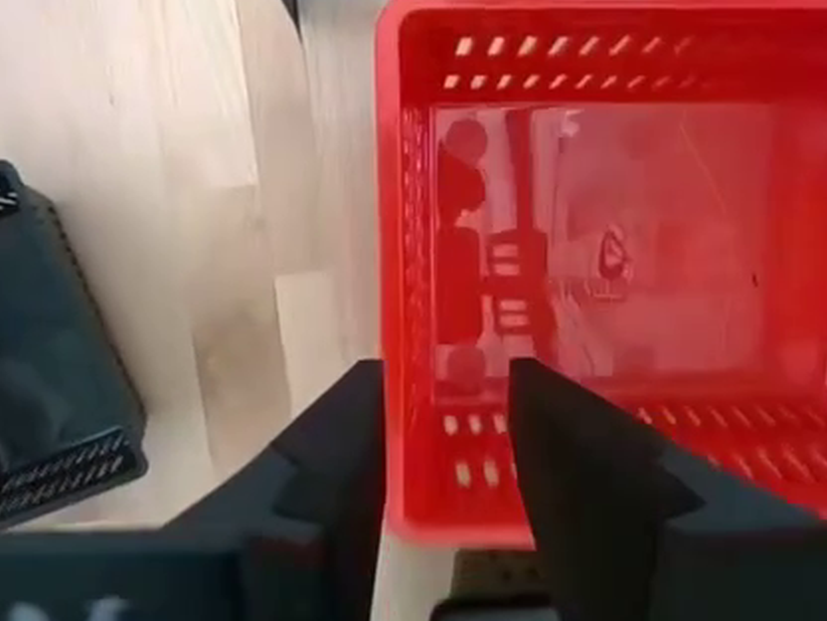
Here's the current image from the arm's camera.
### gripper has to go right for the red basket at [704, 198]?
Yes.

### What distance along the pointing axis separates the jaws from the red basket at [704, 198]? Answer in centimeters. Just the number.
18.1

